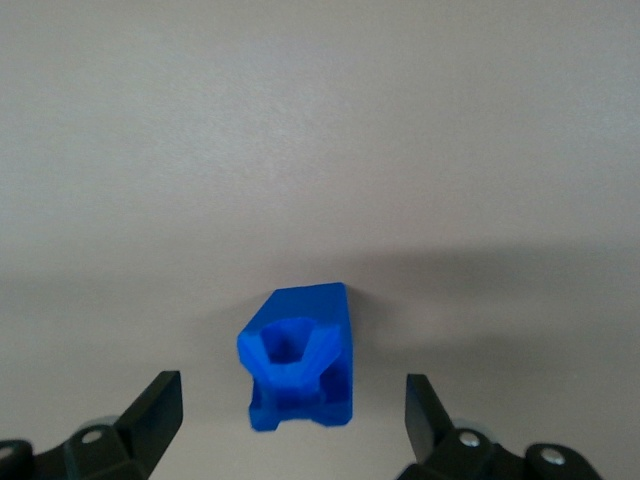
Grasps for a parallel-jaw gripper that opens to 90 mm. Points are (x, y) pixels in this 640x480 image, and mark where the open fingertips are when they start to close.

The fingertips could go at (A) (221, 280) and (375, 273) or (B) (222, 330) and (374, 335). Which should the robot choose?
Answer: B

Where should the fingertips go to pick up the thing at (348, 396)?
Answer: [[229, 365], [374, 340]]

